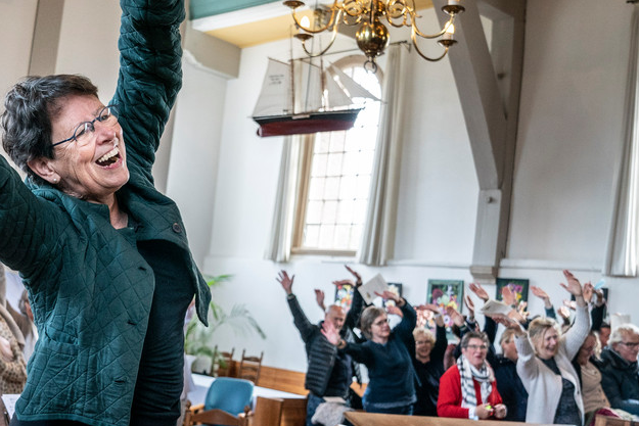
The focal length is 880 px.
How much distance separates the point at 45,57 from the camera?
7511 mm

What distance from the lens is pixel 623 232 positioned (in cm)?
932

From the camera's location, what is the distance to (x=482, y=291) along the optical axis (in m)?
6.25

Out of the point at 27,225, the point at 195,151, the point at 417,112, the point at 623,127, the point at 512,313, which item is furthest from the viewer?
the point at 195,151

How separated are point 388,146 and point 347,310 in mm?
4031

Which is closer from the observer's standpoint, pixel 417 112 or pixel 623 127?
pixel 623 127

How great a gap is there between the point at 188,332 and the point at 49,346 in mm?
10897

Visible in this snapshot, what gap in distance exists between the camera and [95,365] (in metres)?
1.19

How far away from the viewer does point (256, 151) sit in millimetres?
13651

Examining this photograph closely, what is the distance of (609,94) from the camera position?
32.2 feet

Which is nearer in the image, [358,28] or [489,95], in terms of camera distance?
[358,28]

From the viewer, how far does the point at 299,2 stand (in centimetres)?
559

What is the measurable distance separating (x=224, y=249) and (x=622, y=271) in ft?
21.4

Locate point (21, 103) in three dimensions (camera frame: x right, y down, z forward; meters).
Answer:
(-0.44, -0.16, 1.30)

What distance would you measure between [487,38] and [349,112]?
498 cm

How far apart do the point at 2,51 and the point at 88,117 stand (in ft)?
21.6

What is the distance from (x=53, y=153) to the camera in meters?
1.28

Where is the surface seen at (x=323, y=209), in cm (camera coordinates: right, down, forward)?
(5, -4, 1281)

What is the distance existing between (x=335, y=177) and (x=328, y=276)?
1482mm

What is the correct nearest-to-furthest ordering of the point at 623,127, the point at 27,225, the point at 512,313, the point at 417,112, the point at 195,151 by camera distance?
the point at 27,225 → the point at 512,313 → the point at 623,127 → the point at 417,112 → the point at 195,151

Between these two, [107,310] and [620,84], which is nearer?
[107,310]

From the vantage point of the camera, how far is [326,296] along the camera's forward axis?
1200cm

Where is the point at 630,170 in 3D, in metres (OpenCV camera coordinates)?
(3.14, -0.42, 9.36)
